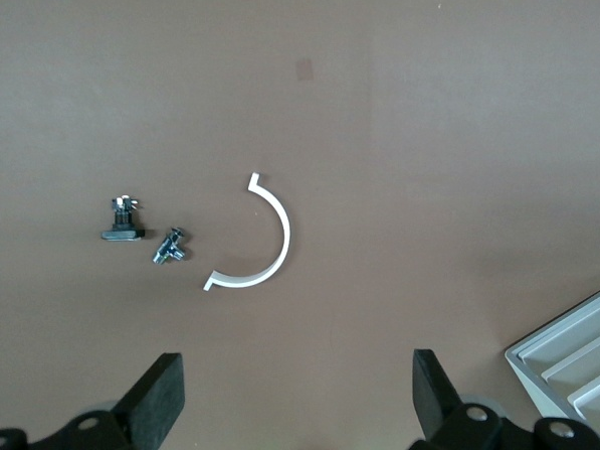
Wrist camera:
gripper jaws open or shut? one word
Open
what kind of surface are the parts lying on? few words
Plain, flat brownish-grey surface
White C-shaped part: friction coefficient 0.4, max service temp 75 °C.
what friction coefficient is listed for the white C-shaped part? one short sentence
The listed friction coefficient is 0.4.
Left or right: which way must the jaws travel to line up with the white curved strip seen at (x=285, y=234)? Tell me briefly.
Left, judging by the image.
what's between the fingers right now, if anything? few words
Nothing, not holding anything
